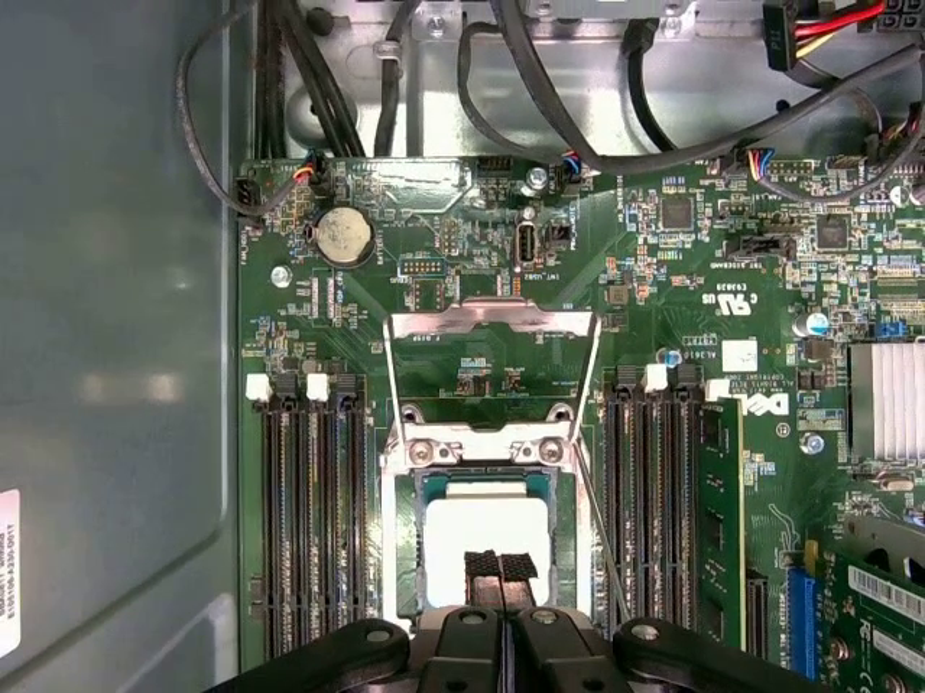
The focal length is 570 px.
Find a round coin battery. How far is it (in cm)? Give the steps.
Pixel: (343, 233)
Edges: (324, 255), (363, 216)
Apparent size = sqrt((363 - 324)**2 + (255 - 216)**2) = 55 px
Actual size ~ 2.0 cm
Distance from the camera = focal length * actual size / apparent size = 570 * 2.0 / 55 = 20.7 cm
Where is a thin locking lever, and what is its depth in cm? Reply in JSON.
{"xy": [601, 542], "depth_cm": 20.5}
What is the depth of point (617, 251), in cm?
21.1
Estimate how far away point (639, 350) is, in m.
0.210
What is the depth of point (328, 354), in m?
0.210
